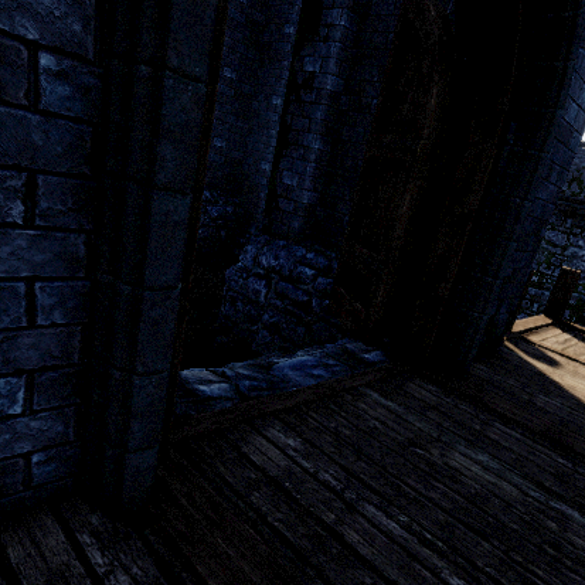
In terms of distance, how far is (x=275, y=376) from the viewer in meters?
3.78

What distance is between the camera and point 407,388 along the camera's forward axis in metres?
3.93

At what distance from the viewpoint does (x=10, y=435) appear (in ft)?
5.96

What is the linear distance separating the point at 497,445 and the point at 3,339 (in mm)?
3179

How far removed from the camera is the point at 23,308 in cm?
171

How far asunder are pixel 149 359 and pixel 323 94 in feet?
17.8

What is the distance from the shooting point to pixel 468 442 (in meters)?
3.20

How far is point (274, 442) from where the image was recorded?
277cm

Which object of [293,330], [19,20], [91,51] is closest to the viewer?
[19,20]

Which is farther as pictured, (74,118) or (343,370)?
(343,370)

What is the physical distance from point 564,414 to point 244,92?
10.5 meters

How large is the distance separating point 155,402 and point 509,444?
109 inches

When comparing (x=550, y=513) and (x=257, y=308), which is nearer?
(x=550, y=513)

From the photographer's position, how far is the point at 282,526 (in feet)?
6.88

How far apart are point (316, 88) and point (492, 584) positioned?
6.05 m

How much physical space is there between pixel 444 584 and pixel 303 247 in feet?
17.4

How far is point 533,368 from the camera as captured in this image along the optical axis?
5212 mm

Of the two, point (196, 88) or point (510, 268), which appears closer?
point (196, 88)

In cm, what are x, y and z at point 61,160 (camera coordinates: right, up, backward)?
(-76, 43, -165)

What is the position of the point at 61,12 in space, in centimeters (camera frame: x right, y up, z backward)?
(-69, 83, -153)

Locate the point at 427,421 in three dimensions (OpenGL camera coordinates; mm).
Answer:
(1067, -1026, -3401)

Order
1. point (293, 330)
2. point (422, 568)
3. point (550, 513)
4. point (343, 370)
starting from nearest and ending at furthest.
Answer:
point (422, 568) → point (550, 513) → point (343, 370) → point (293, 330)

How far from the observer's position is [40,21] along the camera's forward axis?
1.51m
